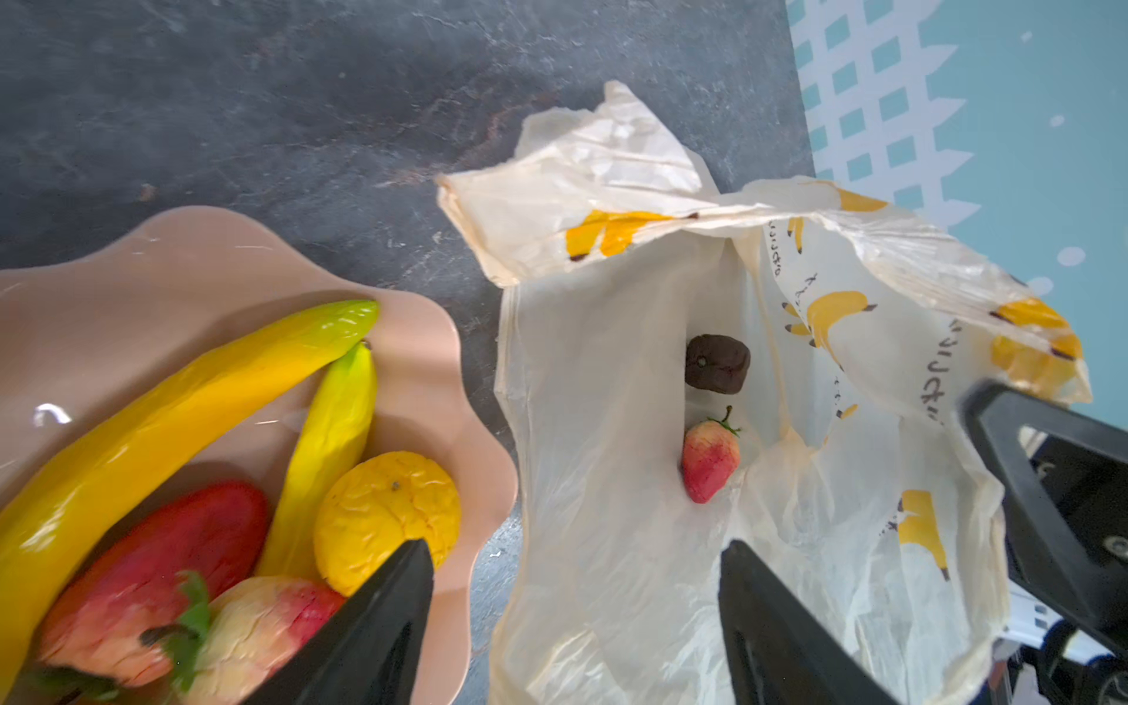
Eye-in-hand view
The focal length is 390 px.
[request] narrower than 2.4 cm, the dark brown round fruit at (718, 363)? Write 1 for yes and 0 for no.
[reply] 0
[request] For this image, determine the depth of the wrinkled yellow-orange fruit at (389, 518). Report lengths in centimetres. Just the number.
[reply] 17.6
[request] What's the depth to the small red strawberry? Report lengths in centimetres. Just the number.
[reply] 35.8
